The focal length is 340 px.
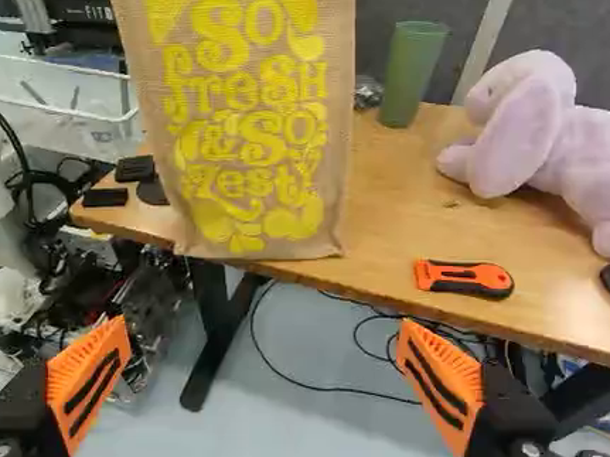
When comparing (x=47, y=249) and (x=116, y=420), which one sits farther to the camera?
(x=116, y=420)

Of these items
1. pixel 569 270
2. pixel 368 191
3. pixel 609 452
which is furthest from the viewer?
pixel 609 452

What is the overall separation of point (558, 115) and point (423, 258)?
0.834 ft

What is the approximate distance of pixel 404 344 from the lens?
0.584ft

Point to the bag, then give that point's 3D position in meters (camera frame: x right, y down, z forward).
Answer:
(242, 116), at (-0.061, -0.106, 0.329)

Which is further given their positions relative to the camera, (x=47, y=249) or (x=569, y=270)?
(x=47, y=249)

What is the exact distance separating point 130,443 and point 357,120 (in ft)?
3.31

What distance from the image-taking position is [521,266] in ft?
1.53

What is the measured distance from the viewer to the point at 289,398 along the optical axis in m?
0.98

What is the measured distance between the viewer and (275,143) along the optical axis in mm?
348

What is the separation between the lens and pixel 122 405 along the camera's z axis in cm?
90.0

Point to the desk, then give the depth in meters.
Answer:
(384, 229), 0.496 meters

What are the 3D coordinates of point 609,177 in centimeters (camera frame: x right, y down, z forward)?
(37.8, -6.2, 47.6)

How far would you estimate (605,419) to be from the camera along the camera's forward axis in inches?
36.62

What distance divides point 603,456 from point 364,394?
3.291ft

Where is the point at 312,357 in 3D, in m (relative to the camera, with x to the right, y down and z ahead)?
(0.019, 0.424, 1.091)

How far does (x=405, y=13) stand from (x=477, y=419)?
36.76 inches

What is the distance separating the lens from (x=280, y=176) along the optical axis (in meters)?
0.37

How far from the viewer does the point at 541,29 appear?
83.5 centimetres
